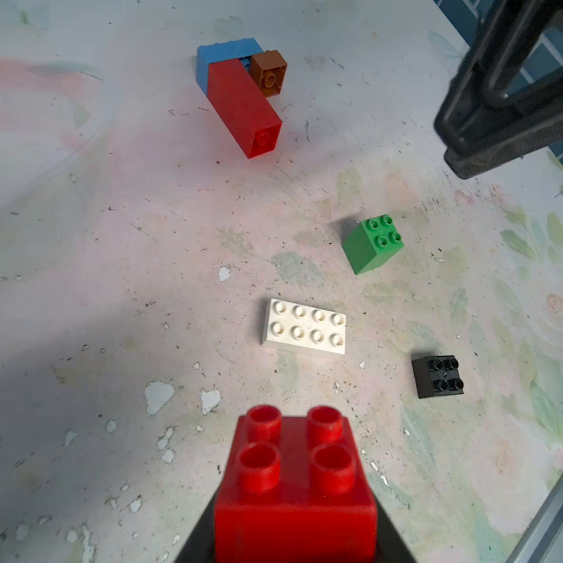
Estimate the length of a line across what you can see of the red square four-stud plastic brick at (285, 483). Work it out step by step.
Actual size ≈ 3.0 cm
Endpoints: (220, 483), (368, 483)
Size in pixels = 368 - 220 = 148 px
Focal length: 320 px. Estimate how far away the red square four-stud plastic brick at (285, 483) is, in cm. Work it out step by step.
Depth = focal length · actual size / size in pixels = 320 · 3.0 / 148 = 6.5 cm
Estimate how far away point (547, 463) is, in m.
0.293
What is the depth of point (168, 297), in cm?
23.8
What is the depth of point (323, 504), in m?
0.061
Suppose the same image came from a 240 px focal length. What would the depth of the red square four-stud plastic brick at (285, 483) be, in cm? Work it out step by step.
Depth = focal length · actual size / size in pixels = 240 · 3.0 / 148 = 4.9 cm
